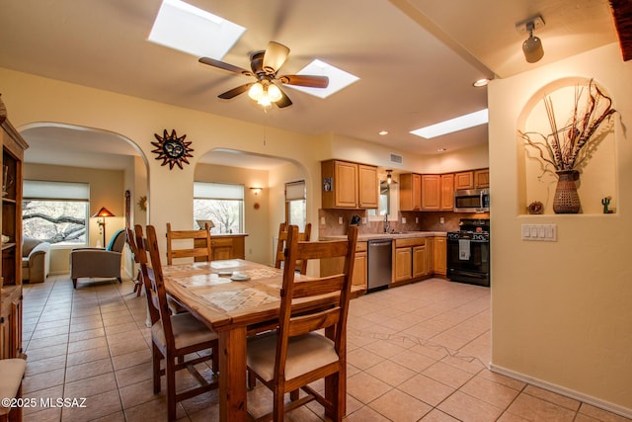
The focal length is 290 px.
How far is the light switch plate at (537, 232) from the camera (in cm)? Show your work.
Endpoints: (521, 232), (556, 232)
Physical span ≈ 25.6 cm
Span in the image = 556 - 521 = 35 px
Depth = focal length · physical span / span in the image = 290 · 25.6 / 35 = 212.1 cm
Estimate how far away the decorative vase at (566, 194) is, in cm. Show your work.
Endpoints: (566, 170), (567, 213)
Physical span ≈ 30.1 cm
Span in the image = √((567 - 566)² + (213 - 170)²) = 43 px
Depth = focal length · physical span / span in the image = 290 · 30.1 / 43 = 203.0 cm
